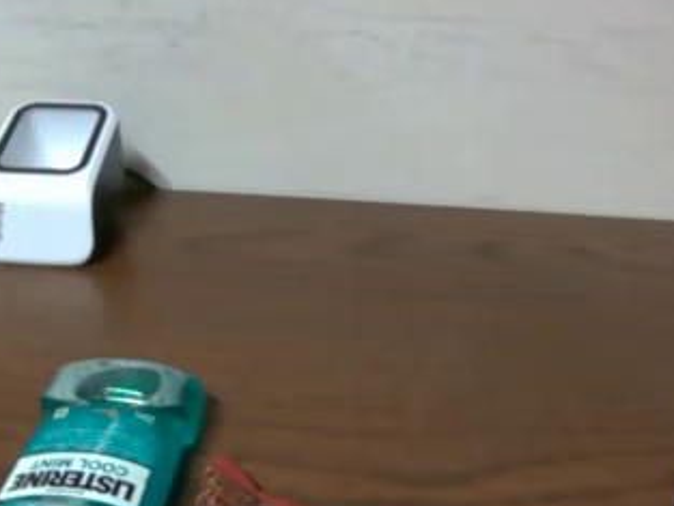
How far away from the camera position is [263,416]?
14.19 inches

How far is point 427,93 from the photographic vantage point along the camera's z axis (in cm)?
57.1

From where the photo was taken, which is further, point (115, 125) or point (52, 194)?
point (115, 125)

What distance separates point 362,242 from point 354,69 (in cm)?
13.9

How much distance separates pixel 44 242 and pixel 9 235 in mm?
24

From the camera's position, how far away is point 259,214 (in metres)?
0.581

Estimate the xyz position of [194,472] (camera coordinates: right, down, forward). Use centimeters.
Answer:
(-6.7, 10.4, 32.2)

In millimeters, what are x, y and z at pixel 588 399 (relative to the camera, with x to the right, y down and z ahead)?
(138, 81, 385)

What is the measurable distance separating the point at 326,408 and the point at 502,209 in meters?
0.307

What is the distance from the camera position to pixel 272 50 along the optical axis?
564mm

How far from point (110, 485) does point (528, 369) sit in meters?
0.246

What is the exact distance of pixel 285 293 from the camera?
1.550 ft

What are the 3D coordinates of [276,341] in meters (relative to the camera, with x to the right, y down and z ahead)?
(-0.037, 0.054, 0.422)

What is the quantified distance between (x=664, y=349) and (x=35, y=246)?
0.418 meters

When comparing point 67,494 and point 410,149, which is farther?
point 410,149

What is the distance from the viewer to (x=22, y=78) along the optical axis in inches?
23.04

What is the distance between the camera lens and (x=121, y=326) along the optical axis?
0.429m

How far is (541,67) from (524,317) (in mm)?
214

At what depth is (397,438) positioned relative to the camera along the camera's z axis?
0.350 m

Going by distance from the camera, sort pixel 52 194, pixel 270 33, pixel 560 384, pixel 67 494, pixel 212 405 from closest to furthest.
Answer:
pixel 67 494
pixel 212 405
pixel 560 384
pixel 52 194
pixel 270 33

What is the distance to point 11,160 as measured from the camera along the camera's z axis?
1.608 ft

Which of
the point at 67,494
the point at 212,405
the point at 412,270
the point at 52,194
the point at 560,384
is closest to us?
the point at 67,494

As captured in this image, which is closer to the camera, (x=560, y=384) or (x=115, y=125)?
(x=560, y=384)
